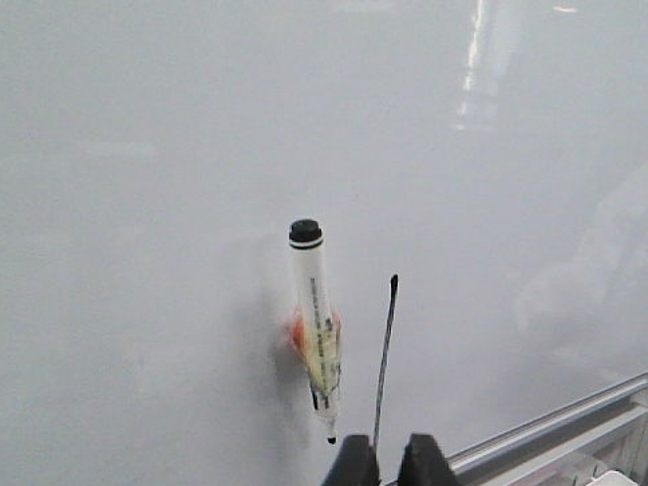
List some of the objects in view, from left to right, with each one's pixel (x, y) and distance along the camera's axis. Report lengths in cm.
- black marker cap: [304, 233]; 29.3 cm
- white marker: [316, 328]; 32.0 cm

